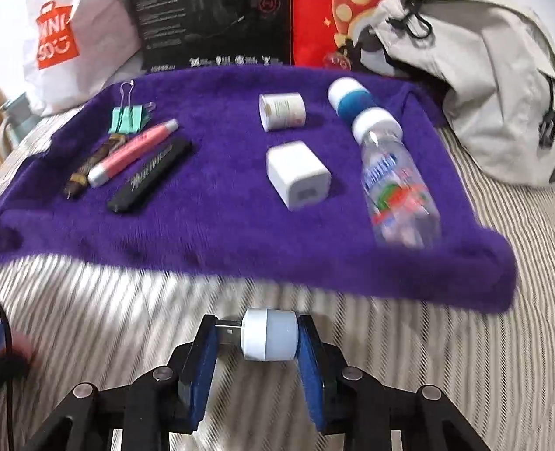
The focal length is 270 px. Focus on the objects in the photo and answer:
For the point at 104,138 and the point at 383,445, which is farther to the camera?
the point at 104,138

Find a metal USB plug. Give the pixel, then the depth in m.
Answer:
(268, 340), 0.101 m

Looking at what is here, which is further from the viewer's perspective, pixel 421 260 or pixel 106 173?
pixel 106 173

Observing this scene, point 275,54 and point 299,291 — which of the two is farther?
point 275,54

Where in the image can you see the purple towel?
[208, 236]

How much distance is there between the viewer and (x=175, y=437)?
86 millimetres

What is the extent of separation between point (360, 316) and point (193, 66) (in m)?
0.361

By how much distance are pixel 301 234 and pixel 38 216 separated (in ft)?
0.554

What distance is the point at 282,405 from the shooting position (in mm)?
99

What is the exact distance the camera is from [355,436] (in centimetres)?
4.9

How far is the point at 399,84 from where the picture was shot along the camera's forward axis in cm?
21.4

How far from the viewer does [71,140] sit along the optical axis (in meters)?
0.194

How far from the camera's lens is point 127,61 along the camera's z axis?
0.294m

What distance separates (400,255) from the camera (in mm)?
103

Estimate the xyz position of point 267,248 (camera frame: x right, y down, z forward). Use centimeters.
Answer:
(-0.4, 0.9, 10.7)

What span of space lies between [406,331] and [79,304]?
18.7 cm

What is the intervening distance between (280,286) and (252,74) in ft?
0.682

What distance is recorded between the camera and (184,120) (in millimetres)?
229

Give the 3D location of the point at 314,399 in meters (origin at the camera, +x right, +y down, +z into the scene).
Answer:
(0.012, 0.053, 0.071)
